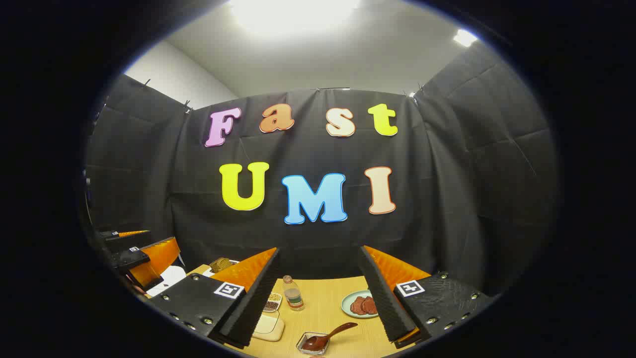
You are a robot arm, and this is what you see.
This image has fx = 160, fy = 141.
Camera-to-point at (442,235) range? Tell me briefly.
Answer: The point at (442,235) sits 0.636 metres from the camera.
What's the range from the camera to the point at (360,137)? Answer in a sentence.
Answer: The point at (360,137) has a depth from the camera of 0.924 metres.
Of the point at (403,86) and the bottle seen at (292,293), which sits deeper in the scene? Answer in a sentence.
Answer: Of the point at (403,86) and the bottle seen at (292,293), the more distant from the viewpoint is the point at (403,86).
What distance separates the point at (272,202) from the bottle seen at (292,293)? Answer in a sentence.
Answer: Measured point to point, the point at (272,202) and the bottle seen at (292,293) are 0.557 metres apart.
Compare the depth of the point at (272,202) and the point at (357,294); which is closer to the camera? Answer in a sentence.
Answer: Between the point at (357,294) and the point at (272,202), the nearer to the camera turns out to be the point at (357,294).
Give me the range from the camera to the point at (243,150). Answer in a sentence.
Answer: From where the picture was taken, the point at (243,150) is about 0.909 metres away.
